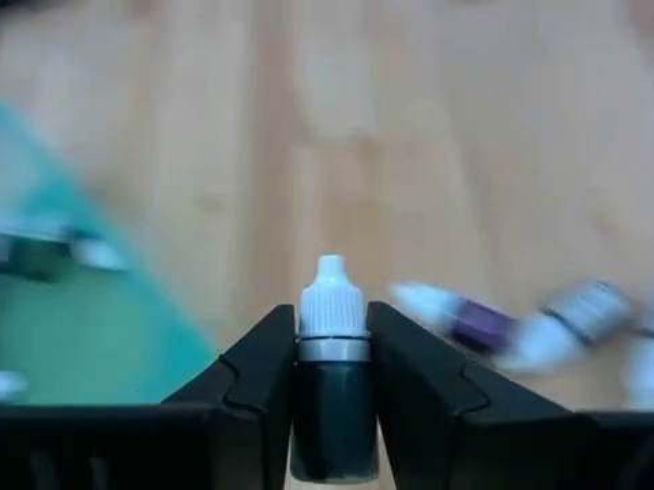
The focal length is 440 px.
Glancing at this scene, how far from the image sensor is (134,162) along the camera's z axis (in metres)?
0.296

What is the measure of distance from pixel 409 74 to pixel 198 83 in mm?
151

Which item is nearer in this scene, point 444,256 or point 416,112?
point 444,256

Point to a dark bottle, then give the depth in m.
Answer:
(331, 407), 0.087 m

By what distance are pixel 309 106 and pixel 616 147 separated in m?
0.161

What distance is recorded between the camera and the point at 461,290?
0.654 ft

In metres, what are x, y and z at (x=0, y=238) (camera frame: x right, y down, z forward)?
(-0.216, -0.004, 0.275)

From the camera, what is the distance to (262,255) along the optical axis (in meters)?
0.235

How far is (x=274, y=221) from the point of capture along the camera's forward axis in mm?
243

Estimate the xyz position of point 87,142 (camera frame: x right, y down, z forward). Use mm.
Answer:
(-181, -78, 321)

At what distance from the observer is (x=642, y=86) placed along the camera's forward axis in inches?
8.69

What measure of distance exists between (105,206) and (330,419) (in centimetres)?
25.6

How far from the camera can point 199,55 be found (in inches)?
12.98

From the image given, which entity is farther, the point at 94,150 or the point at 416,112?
the point at 94,150

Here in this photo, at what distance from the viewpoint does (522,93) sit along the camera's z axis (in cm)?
23.7

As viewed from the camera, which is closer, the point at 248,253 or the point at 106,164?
the point at 248,253

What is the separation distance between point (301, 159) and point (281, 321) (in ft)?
0.581

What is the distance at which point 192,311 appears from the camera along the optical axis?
0.757ft
